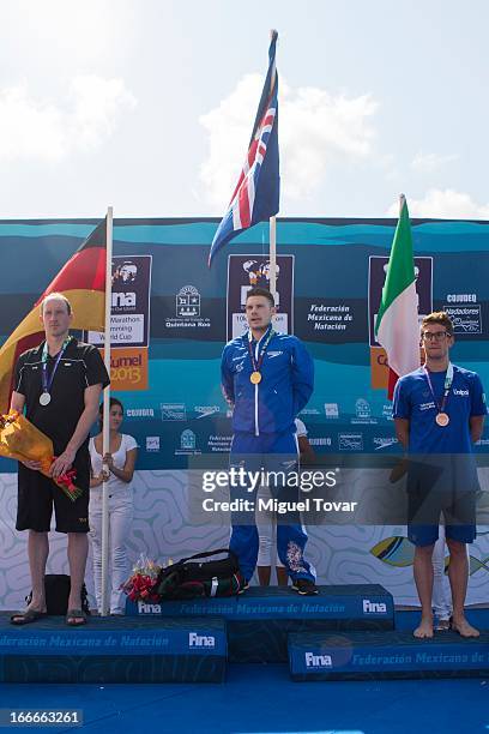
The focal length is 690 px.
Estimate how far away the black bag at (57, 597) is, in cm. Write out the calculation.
Endpoints: (25, 597), (87, 597)
Actual size ≈ 38.3 cm
Apparent size = 87 - 25 = 62 px
Depth = focal length × actual size / apparent size = 690 × 38.3 / 62 = 426.2 cm
